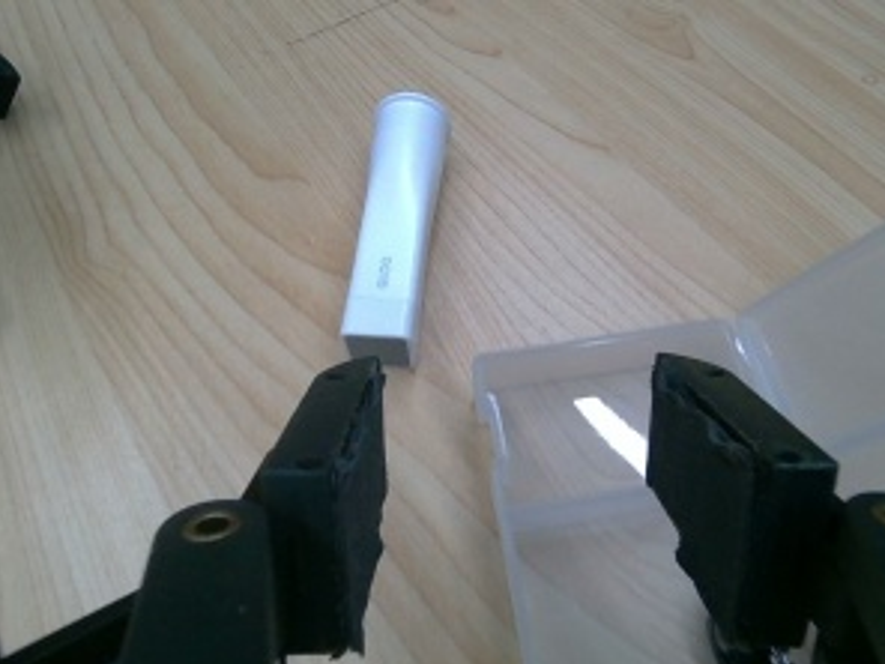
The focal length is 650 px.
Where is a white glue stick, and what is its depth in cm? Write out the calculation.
Position in the image: (411, 118)
Edges: (363, 223), (428, 232)
Size in the image = √((428 - 363)² + (232 - 223)²) = 66 px
True size ≈ 1.9 cm
Depth = focal length × true size / size in the image = 650 × 1.9 / 66 = 18.7 cm
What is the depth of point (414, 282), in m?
0.182
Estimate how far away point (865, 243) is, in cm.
16.0
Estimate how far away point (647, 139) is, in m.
0.235
